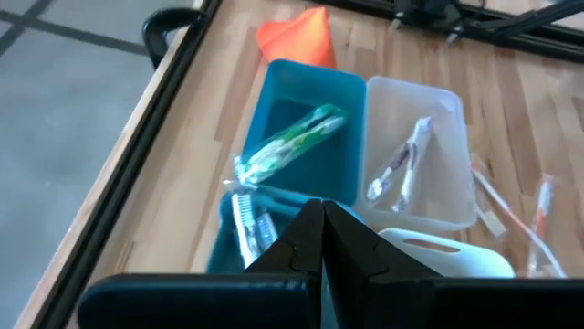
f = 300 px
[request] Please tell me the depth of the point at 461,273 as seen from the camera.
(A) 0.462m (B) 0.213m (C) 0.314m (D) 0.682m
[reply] C
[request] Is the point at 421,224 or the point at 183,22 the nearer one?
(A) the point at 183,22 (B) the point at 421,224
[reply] B
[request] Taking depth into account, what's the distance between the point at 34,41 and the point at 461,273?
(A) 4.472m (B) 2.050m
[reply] B
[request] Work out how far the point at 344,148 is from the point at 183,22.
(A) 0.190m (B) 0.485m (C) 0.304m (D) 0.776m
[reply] C
